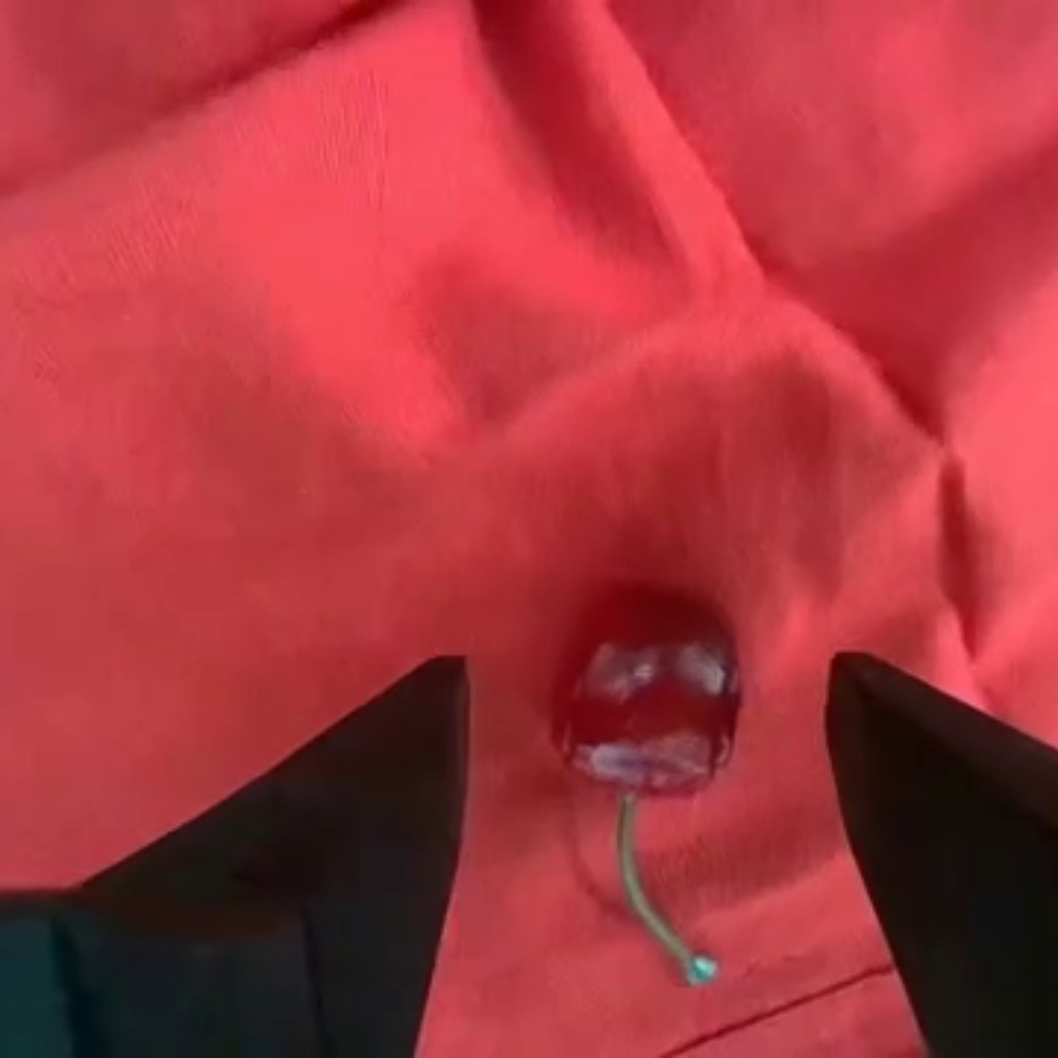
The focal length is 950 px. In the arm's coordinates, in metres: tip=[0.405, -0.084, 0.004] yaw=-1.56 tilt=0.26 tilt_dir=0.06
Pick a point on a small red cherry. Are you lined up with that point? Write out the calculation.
Small red cherry: pixel (648, 706)
Where the gripper would land: (663, 692)
Gap right in the picture ≈ -0.003 m
Gap up in the picture ≈ 0.001 m
Picture right, in the arm's axes = (cos(yaw), sin(yaw)) = (cos(-1.56), sin(-1.56)) = (0.011, -1.000)
Picture up, in the arm's axes = (-sin(yaw), cos(yaw)) = (1.000, 0.011)
Move = gap right * picture right + gap up * picture up = -0.003 * (0.011, -1.000) + 0.001 * (1.000, 0.011) = (0.001, 0.003) m
New position = tip + move = (0.405, -0.084) + (0.001, 0.003) = (0.406, -0.081) m
Length of the move = sqrt(0.001^2 + 0.003^2) = 0.003 m
Lined up (within 0.02 m)? 0.003 < 0.02, so yes
